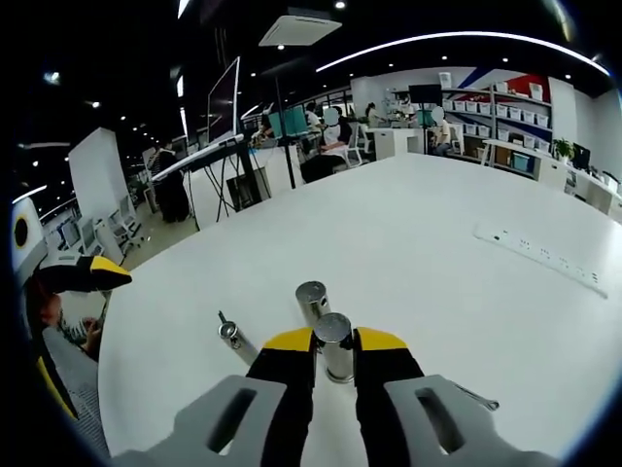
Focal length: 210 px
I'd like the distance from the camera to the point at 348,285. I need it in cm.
~21.3 cm
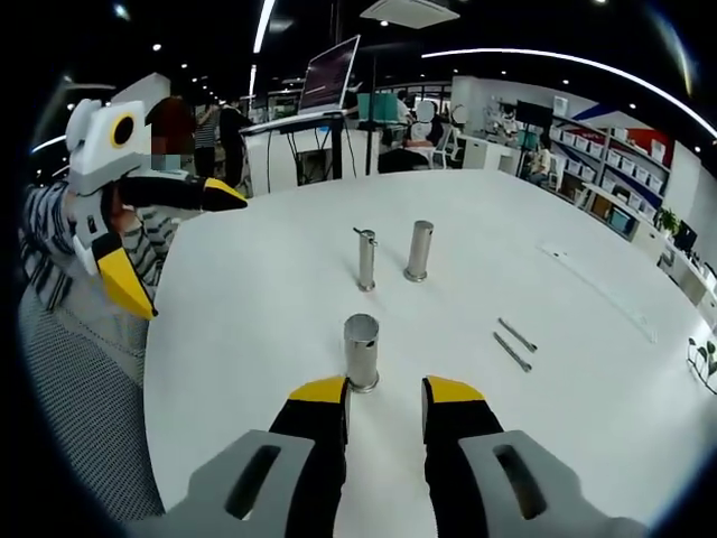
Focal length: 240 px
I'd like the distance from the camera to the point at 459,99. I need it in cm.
~421.0 cm
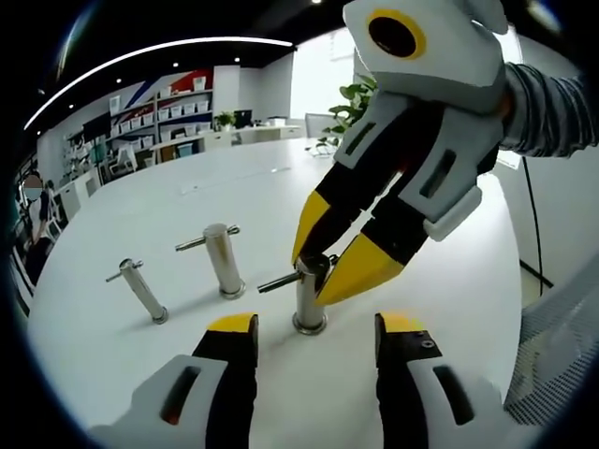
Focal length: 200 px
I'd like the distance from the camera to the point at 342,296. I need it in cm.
~9.4 cm
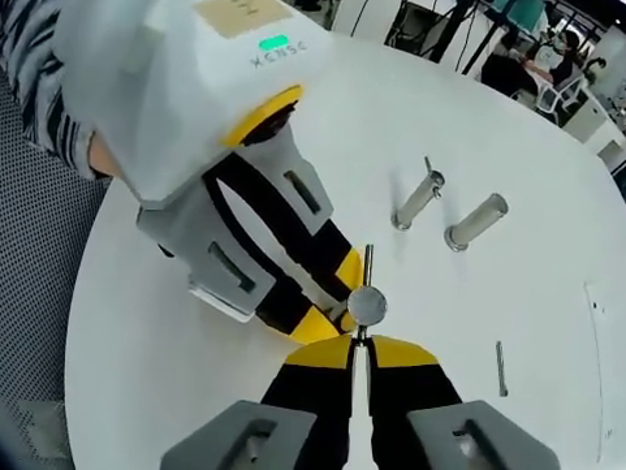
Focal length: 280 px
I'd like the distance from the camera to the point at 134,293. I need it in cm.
~16.1 cm
